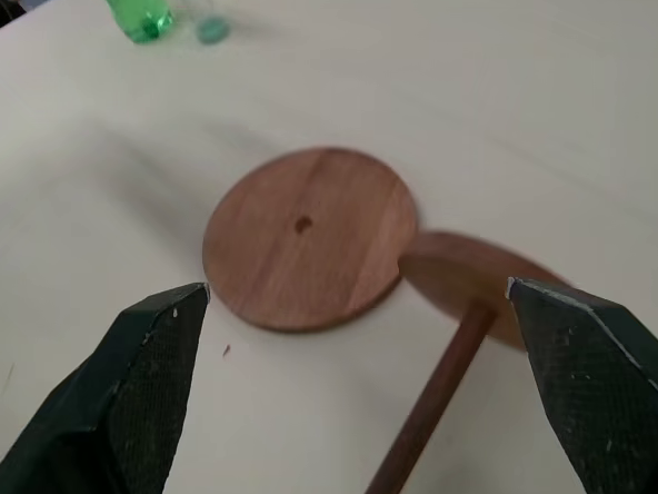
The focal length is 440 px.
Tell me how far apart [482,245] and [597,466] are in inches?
4.07

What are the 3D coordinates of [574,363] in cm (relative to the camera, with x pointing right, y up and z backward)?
(4.3, -2.1, -7.8)

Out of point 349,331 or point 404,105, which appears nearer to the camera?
point 349,331

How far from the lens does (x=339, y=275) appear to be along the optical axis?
0.845 feet

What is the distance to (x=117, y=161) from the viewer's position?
0.379m

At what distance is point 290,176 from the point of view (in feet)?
1.004

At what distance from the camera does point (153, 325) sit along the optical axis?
71mm

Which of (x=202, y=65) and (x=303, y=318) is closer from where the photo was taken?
(x=303, y=318)

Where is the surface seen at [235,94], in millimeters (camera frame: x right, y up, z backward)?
(-85, 139, -397)

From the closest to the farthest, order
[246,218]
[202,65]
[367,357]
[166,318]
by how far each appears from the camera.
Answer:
[166,318] < [367,357] < [246,218] < [202,65]

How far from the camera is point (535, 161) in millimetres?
287

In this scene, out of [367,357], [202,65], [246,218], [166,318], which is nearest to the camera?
[166,318]

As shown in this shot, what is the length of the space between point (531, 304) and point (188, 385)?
0.239ft

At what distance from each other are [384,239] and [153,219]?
0.584 feet

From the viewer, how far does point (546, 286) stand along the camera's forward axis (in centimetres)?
9.3

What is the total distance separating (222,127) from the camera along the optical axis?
1.219ft

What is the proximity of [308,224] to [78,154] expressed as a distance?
0.260 metres

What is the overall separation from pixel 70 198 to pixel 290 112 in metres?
0.201

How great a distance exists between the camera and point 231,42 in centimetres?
45.2

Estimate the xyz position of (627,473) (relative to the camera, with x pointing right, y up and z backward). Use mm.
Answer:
(44, -33, -65)

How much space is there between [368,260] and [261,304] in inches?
2.67

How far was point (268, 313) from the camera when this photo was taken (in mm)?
254
